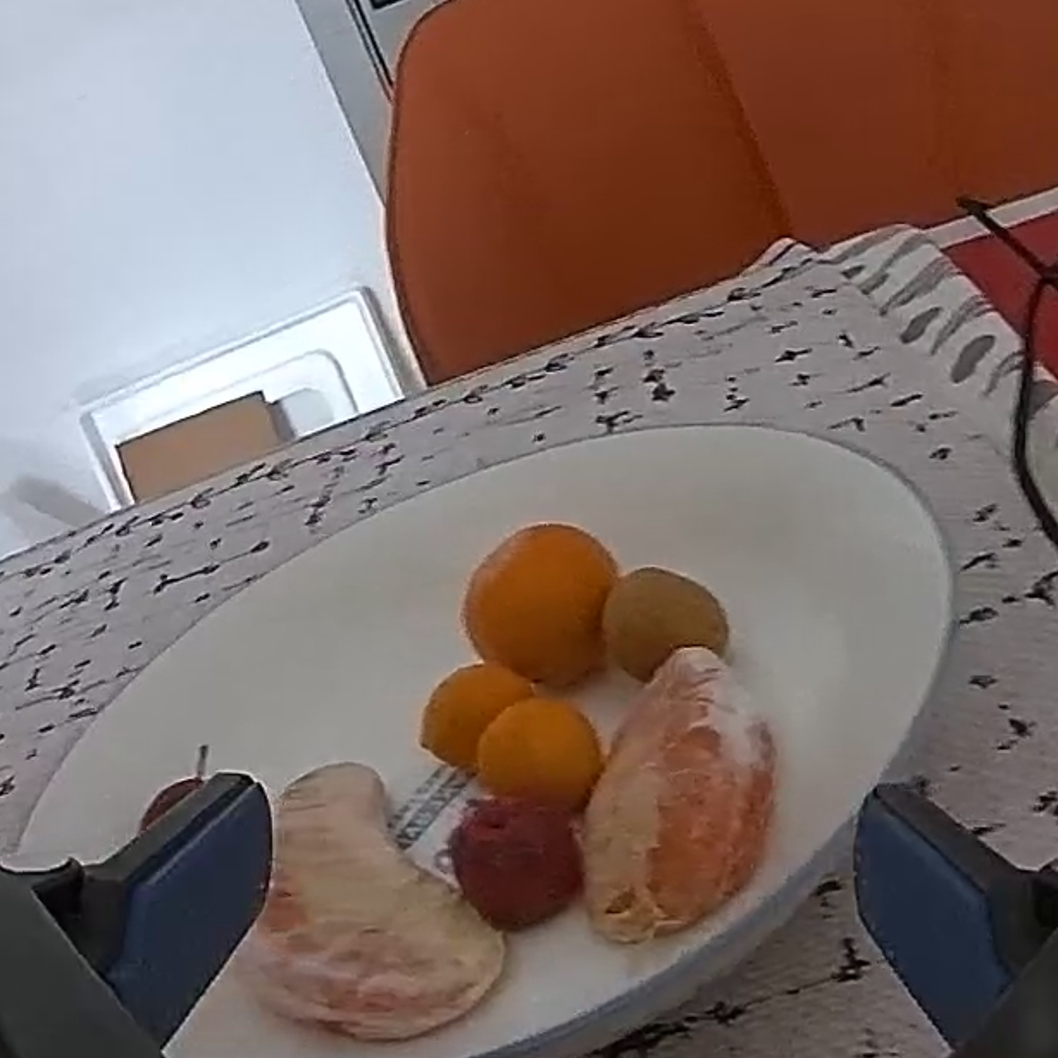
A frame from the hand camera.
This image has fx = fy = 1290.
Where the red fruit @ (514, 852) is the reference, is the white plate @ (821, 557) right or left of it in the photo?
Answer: right
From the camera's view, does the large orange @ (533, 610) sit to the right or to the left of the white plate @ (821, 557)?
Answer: left
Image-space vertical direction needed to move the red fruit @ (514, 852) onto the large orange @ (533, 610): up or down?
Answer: up
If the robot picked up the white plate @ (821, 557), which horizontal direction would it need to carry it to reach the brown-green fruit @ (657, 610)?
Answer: left
